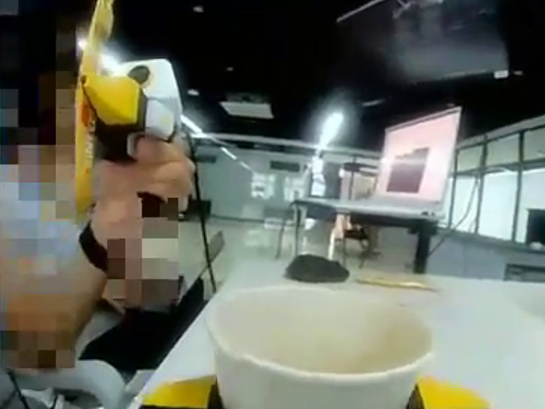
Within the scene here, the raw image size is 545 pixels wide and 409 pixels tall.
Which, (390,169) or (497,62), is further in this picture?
(390,169)

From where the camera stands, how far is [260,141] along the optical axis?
5428mm

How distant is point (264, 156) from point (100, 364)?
5123 mm

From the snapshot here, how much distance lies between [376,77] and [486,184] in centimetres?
468.5

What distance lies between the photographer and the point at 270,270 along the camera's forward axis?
51.4 centimetres

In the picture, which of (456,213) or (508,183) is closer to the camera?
(508,183)

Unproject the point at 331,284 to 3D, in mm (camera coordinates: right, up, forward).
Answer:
(86, -119, 458)

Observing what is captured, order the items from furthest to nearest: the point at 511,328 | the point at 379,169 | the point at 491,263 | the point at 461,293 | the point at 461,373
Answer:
the point at 491,263
the point at 379,169
the point at 461,293
the point at 511,328
the point at 461,373

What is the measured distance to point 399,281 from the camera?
1.669 ft

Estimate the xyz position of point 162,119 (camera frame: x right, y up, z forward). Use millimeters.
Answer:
(-85, 65, 230)

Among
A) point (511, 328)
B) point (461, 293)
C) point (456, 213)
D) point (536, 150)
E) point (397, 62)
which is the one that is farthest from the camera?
point (456, 213)

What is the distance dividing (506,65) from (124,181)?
658 millimetres

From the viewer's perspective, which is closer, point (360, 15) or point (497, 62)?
point (497, 62)

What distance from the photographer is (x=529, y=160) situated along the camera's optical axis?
3.34 meters

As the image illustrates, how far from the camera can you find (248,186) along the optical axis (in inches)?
209.98

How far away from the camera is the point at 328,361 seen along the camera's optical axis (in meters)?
0.10

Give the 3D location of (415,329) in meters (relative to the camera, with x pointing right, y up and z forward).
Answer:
(0.043, -0.038, 0.085)

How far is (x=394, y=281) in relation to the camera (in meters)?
0.50

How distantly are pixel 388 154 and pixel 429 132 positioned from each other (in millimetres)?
189

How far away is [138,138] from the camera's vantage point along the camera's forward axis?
223 millimetres

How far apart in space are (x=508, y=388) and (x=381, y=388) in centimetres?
20.2

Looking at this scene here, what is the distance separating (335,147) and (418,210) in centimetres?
485.7

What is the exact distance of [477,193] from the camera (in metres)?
4.47
